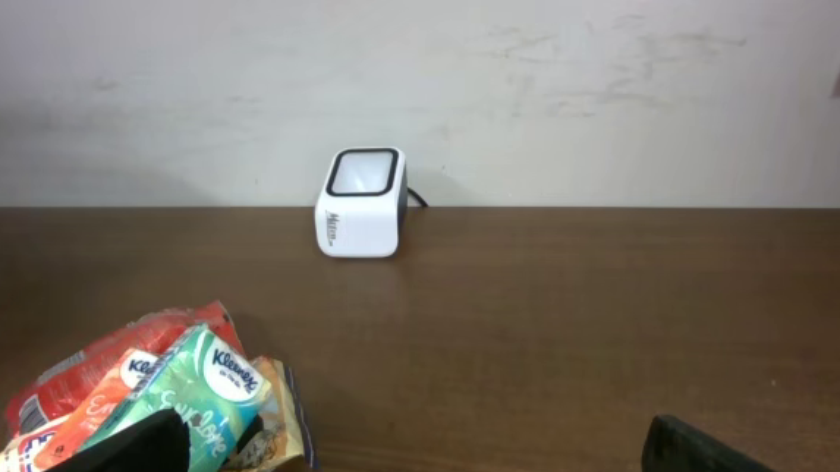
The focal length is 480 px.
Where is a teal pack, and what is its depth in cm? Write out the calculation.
Location: (204, 383)
Edge pixels: (139, 383), (226, 457)
Size in pixels = √((226 - 139)² + (457 - 383)²) = 114 px
Actual size ≈ 5.5 cm
Distance = focal length × actual size / size in pixels = 480 × 5.5 / 114 = 23.2 cm
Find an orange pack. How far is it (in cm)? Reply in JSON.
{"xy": [110, 387], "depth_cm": 25.3}
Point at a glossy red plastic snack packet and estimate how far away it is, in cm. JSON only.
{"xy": [54, 395], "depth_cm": 30.3}
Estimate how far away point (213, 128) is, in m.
0.642
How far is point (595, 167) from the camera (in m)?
0.582
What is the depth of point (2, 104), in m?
0.677
